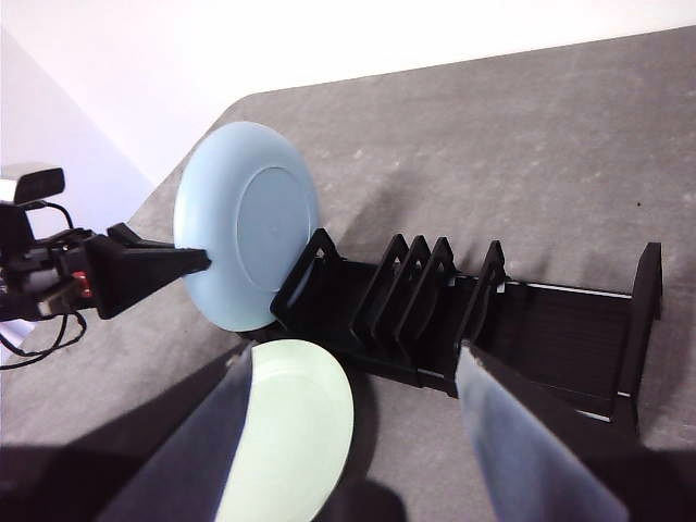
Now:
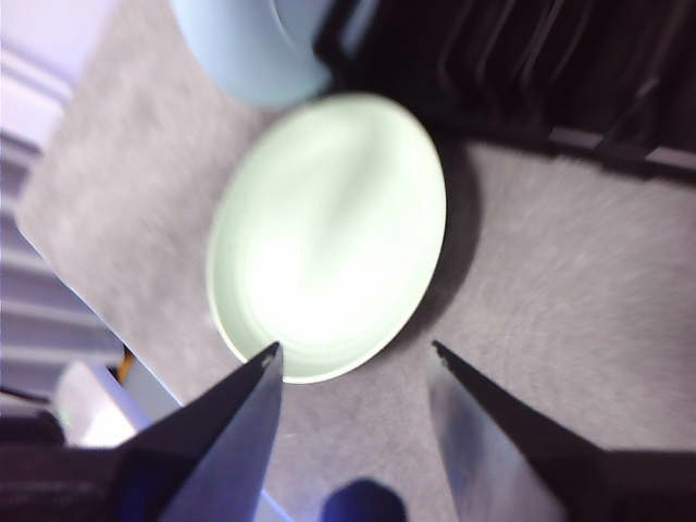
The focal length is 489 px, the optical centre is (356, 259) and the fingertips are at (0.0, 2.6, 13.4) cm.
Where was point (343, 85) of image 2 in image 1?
[283, 333]
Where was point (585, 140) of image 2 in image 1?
[437, 374]
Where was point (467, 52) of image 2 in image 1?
[366, 321]
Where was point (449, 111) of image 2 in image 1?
[356, 354]
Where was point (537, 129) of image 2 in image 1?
[409, 368]
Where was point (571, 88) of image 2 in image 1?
[428, 344]
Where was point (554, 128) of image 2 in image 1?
[418, 369]
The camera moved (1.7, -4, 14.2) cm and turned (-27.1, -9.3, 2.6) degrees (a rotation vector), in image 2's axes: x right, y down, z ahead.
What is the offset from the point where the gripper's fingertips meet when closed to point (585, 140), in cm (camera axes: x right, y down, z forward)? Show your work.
Same point in image 1: (437, 374)
Lens distortion: small
With the camera's turn undone = (437, 374) rotated by (27.1, 9.3, -2.6) degrees = (524, 132)
Shift in x = 524 - 585 = -61 px
Pixels from centre = 524 - 356 = 168 px
Depth = (focal length * move right - pixels from centre * move ahead) / shift = (489 * 1.7 - 168 * 14.2) / (-61) = (831.3 - 2385.6) / (-61) = -1554.3 / (-61) = 25.5 cm
Right of the camera = (x - centre x) * depth / focal length = (585 - 356) * 25.5 / 489 = 11.9 cm
Down from the camera = (y - centre y) * depth / focal length = (140 - 259) * 25.5 / 489 = -6.2 cm
From the fingertips = (right, down, depth) - fingertips = (11.9, -6.2, 25.5) - (0.0, 2.6, 13.4) = (11.9, -8.8, 12.1) cm
Between the fingers? no
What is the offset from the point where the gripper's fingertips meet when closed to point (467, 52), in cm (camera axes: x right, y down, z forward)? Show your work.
Same point in image 1: (366, 321)
Lens distortion: small
With the camera's turn undone = (366, 321) rotated by (27.1, 9.3, -2.6) degrees = (448, 78)
Shift in y = 78 - 52 = 26 px
Pixels from centre = 78 - 259 = -181 px
Depth = (focal length * move down - pixels from centre * move ahead) / shift = (489 * (-4) - (-181) * 14.2) / 26 = (-1956 - (-2570.2)) / 26 = 614.2 / 26 = 23.6 cm
Right of the camera = (x - centre x) * depth / focal length = (467 - 356) * 23.6 / 489 = 5.4 cm
Down from the camera = (y - centre y) * depth / focal length = (52 - 259) * 23.6 / 489 = -10.0 cm
From the fingertips = (right, down, depth) - fingertips = (5.4, -10.0, 23.6) - (0.0, 2.6, 13.4) = (5.4, -12.6, 10.2) cm
Between the fingers? no
